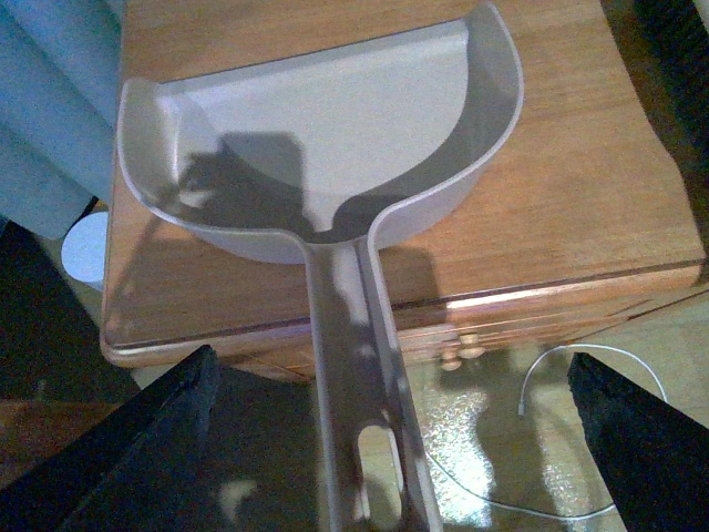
How far apart are the jaw tips and the handle seen at (355, 365)?
Options: 2 cm | 7 cm | 4 cm | 1 cm
7 cm
Please say if the pan seen at (332, 122) is on the left or right of the tool.
Options: right | left
left
Please report the up or down distance, in the wrist camera image, between the gripper's pointing line and the pan seen at (332, 122). No need to be exact.
Up by 1 cm.
Would the hand remain short of the pan seen at (332, 122) following a 9 cm forward move along its axis?
Options: Yes | No
Yes
